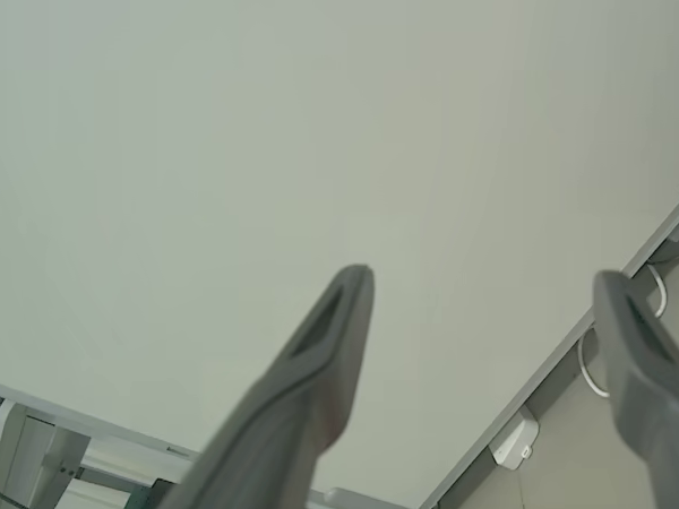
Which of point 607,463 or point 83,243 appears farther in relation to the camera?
point 83,243

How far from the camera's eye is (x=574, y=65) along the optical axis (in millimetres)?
590

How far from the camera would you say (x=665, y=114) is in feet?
1.976

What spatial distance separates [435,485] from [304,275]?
1.552ft

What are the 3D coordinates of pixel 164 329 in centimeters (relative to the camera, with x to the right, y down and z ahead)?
(-23.1, 10.3, 83.8)

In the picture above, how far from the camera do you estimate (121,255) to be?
2.571 ft

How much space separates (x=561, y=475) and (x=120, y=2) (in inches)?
31.98

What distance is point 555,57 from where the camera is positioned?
590mm

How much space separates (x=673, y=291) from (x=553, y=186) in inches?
9.91

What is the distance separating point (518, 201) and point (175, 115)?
0.412m

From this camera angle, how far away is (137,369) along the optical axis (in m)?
0.878

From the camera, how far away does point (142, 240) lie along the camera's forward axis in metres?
0.769

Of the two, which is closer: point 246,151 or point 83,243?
point 246,151

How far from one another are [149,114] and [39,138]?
130mm

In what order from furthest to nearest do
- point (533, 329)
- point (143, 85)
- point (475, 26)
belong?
1. point (533, 329)
2. point (143, 85)
3. point (475, 26)

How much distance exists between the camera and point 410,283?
29.79 inches

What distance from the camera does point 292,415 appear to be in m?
0.078

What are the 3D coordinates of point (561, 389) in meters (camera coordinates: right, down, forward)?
(0.362, 0.227, 0.863)

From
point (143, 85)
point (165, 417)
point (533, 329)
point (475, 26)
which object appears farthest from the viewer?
point (165, 417)

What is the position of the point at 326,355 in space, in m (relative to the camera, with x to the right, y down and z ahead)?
(-0.002, 0.015, 0.086)

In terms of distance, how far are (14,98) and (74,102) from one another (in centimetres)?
6.2

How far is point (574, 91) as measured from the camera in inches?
23.81
